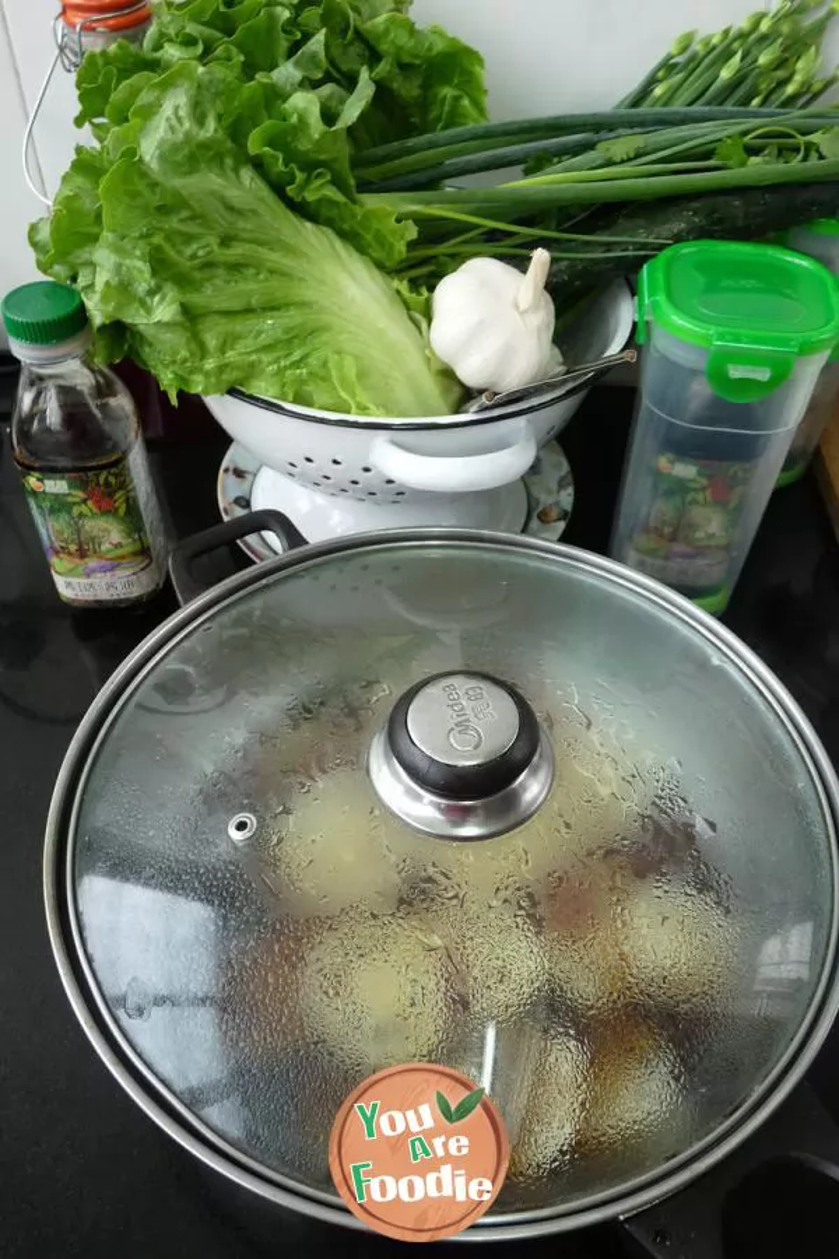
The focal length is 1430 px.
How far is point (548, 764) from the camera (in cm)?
60.4
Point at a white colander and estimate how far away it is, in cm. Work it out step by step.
Location: (411, 446)
Edge pixels: (264, 488), (625, 342)
Size in pixels = √((625 − 264)² + (488 − 342)²) = 389 px
True size ≈ 19.3 cm
Depth = focal length × true size / size in pixels = 1430 × 19.3 / 389 = 70.9 cm
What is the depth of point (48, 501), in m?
0.738
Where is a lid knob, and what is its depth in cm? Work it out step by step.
Location: (462, 757)
Edge pixels: (371, 749), (553, 767)
Size in pixels = √((553 − 371)² + (767 − 749)²) = 183 px
True size ≈ 7.5 cm
Depth = focal length × true size / size in pixels = 1430 × 7.5 / 183 = 58.6 cm
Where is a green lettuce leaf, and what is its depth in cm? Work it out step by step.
Location: (228, 269)
Edge pixels: (77, 155), (446, 411)
Size in pixels = √((446 − 77)² + (411 − 155)²) = 449 px
True size ≈ 21.6 cm
Depth = focal length × true size / size in pixels = 1430 × 21.6 / 449 = 68.8 cm
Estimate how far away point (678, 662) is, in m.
0.651
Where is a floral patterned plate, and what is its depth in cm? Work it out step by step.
Location: (536, 481)
Edge pixels: (217, 495), (572, 495)
Size in pixels = 572 − 217 = 355 px
True size ≈ 21.2 cm
Depth = focal length × true size / size in pixels = 1430 × 21.2 / 355 = 85.4 cm
